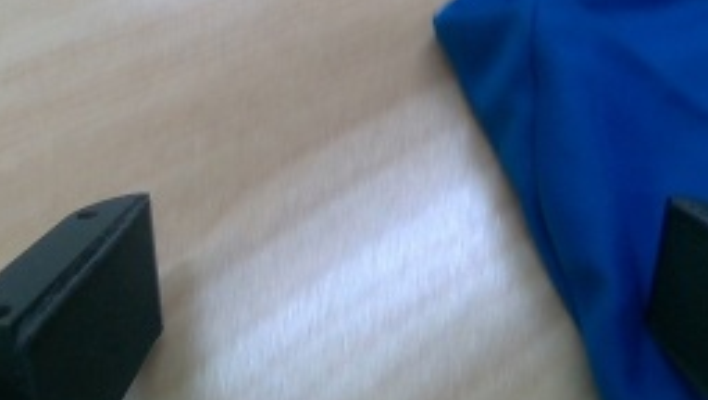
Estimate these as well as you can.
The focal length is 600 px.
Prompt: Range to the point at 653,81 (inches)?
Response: 4.5 in

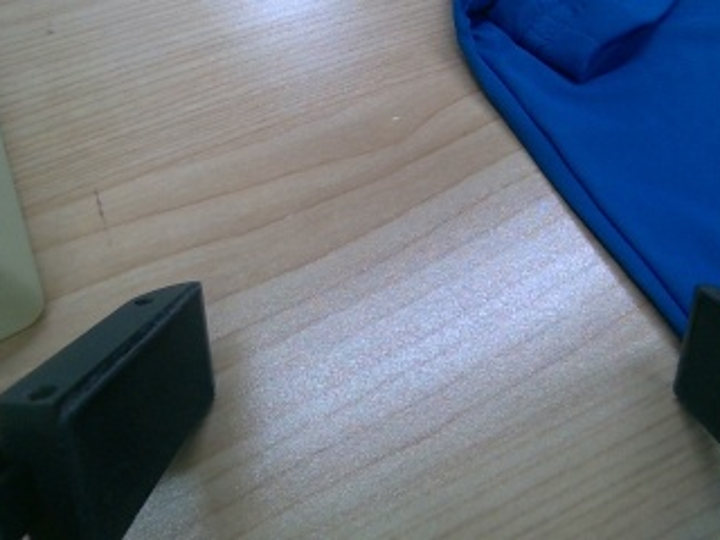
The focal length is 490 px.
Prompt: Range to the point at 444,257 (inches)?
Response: 4.4 in

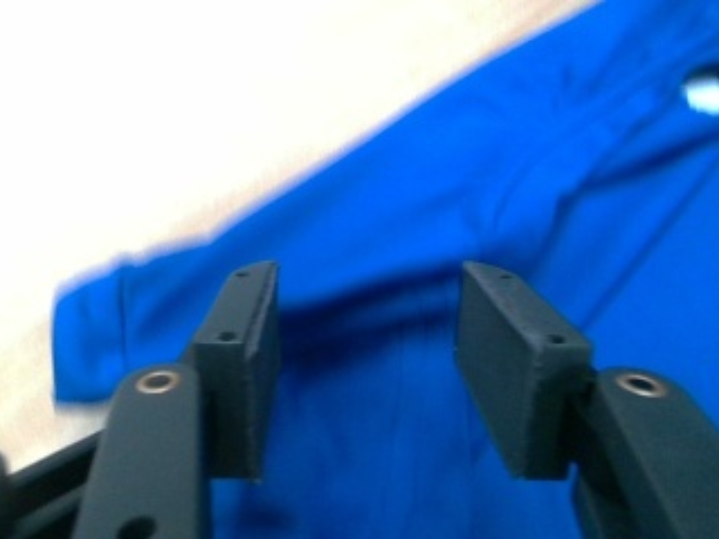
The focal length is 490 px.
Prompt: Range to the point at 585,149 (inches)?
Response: 7.1 in

